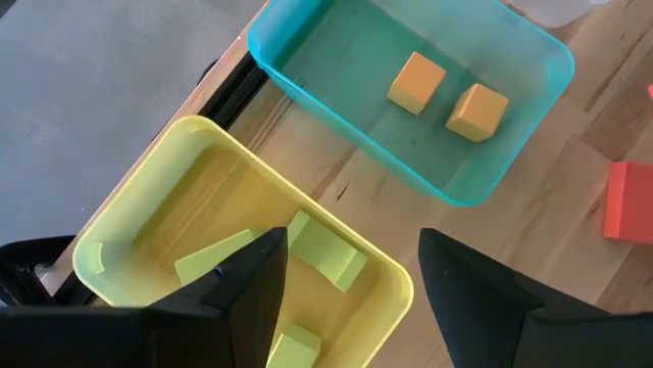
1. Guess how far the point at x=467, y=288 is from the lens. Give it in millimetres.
79 millimetres
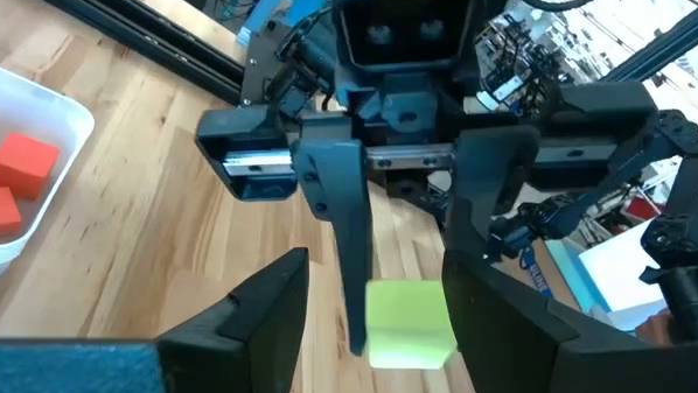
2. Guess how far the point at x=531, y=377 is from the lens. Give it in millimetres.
66 millimetres
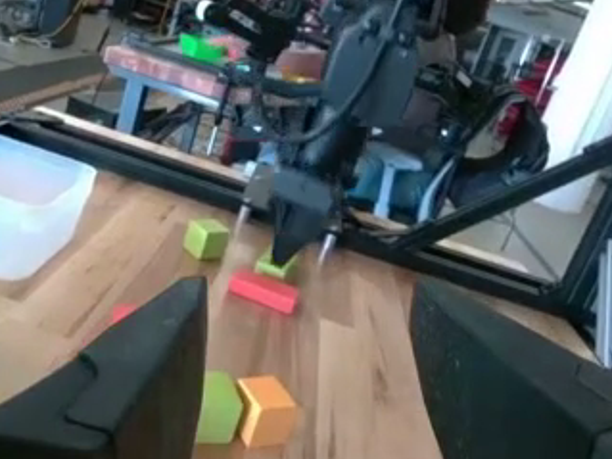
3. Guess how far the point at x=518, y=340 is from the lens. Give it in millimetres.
84 millimetres
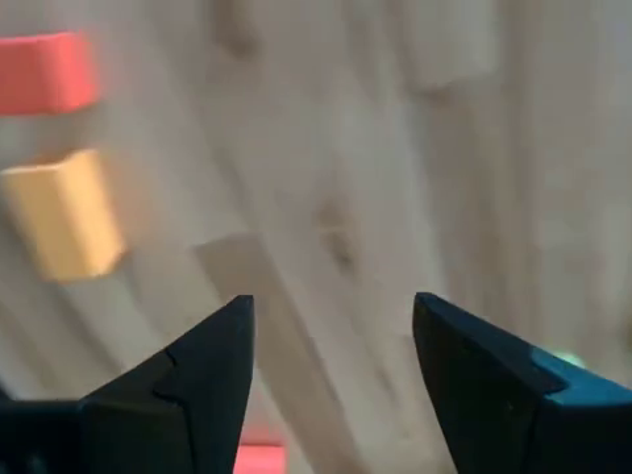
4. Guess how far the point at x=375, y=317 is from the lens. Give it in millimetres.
279 millimetres
